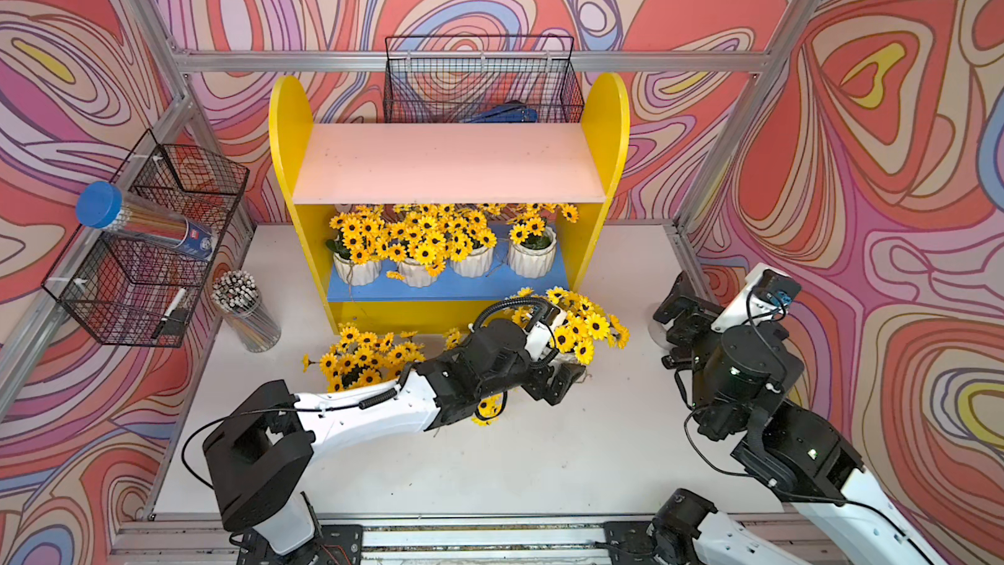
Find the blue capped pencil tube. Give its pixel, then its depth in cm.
(101, 204), 63.4 cm
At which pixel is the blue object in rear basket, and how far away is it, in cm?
(514, 112), 90.4 cm
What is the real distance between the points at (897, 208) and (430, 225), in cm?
71.0
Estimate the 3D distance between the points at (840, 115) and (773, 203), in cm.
19.2
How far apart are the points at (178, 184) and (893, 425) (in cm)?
128.3
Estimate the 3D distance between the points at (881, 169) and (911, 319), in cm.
22.7
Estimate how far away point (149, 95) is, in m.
0.861
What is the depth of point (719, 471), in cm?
46.3
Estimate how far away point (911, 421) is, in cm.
65.1
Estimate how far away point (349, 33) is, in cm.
89.5
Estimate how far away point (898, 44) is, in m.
0.670
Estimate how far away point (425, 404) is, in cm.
55.3
